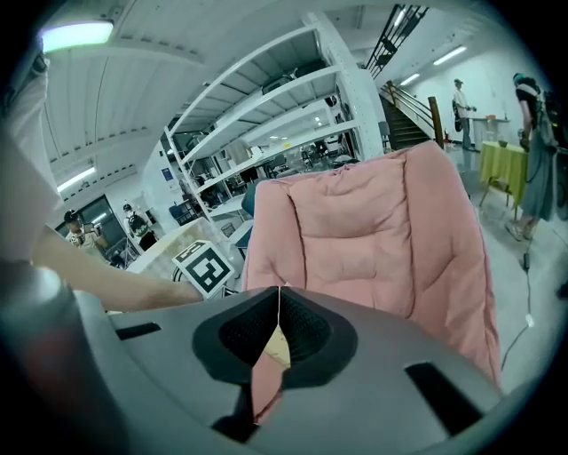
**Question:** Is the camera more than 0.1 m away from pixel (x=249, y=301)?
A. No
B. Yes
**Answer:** A

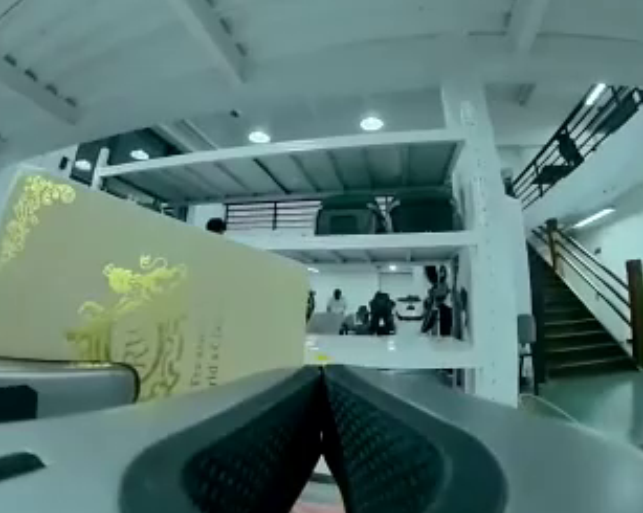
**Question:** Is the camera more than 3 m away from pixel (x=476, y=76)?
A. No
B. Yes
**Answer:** A

